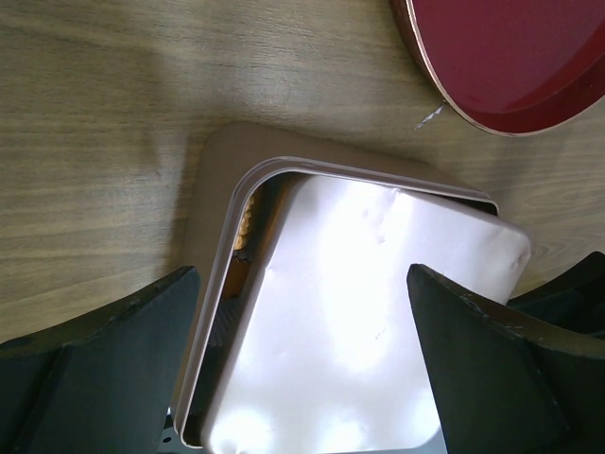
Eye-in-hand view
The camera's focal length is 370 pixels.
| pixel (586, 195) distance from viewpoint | 412 mm. |
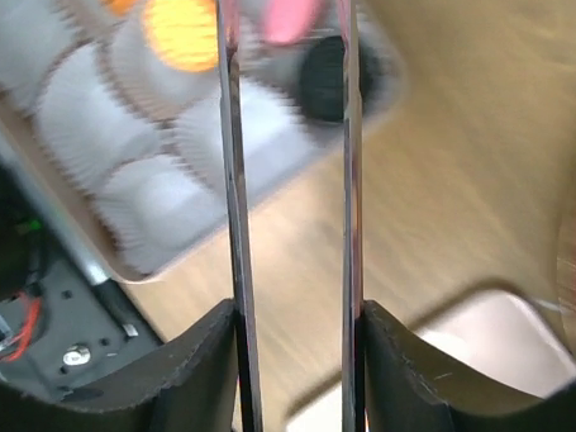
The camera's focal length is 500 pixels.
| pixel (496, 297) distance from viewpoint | 285 mm. |
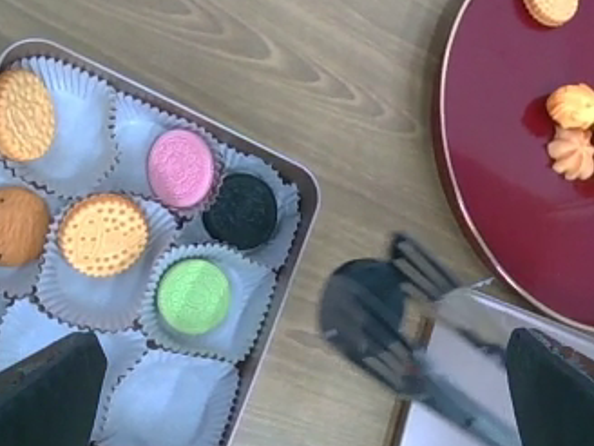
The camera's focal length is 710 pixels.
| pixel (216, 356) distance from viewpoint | 408 mm. |
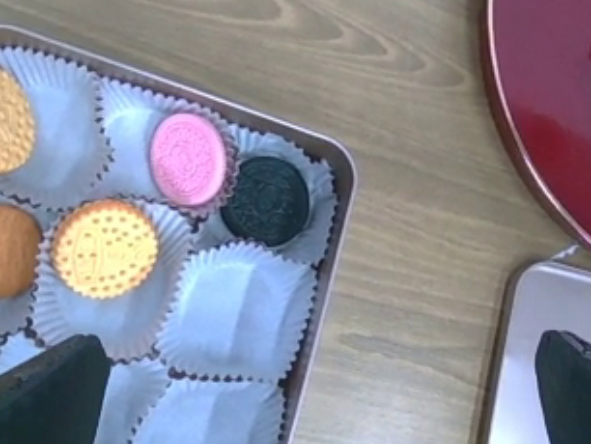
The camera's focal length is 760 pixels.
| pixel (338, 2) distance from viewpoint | 418 mm. |
